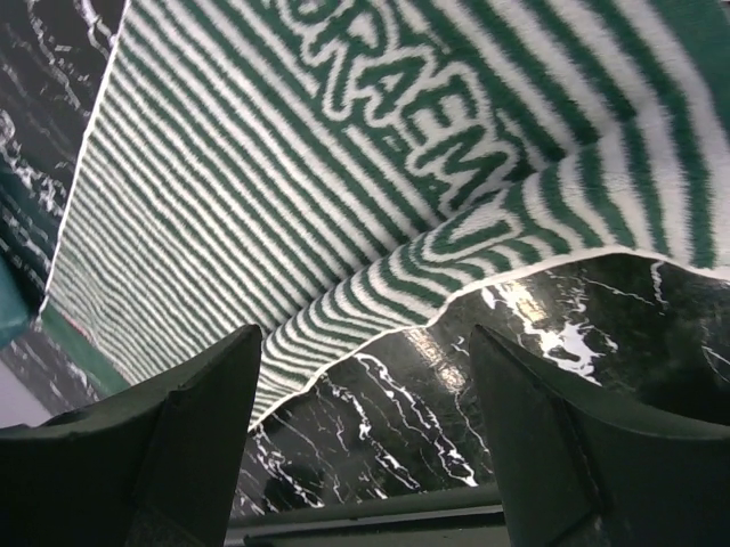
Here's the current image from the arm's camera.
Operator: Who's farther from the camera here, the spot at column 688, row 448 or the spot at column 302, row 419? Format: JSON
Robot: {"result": "spot at column 302, row 419"}
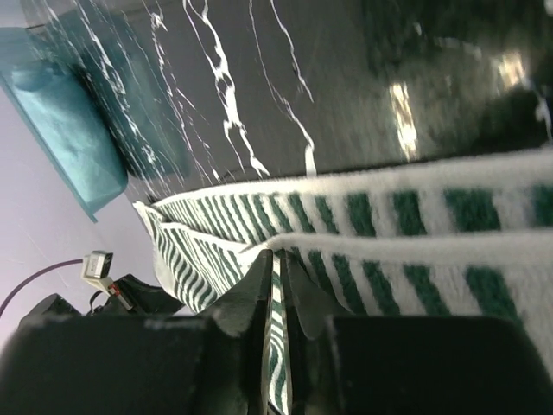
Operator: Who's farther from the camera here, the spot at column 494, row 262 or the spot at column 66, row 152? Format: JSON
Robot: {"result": "spot at column 66, row 152"}
